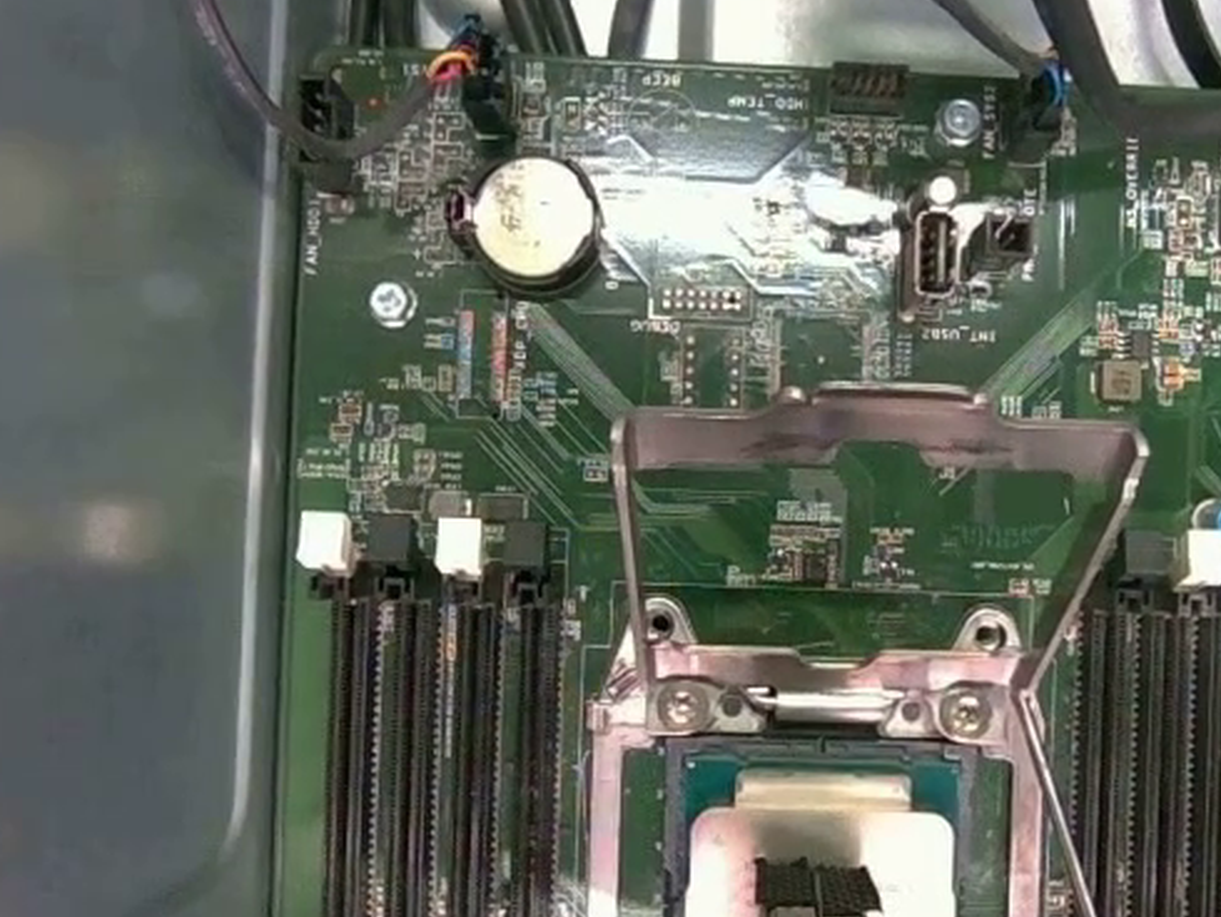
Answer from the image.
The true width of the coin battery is 0.025 m.
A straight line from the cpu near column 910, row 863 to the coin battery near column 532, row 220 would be 0.123 m long.
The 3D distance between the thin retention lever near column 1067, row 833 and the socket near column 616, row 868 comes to 0.076 m.
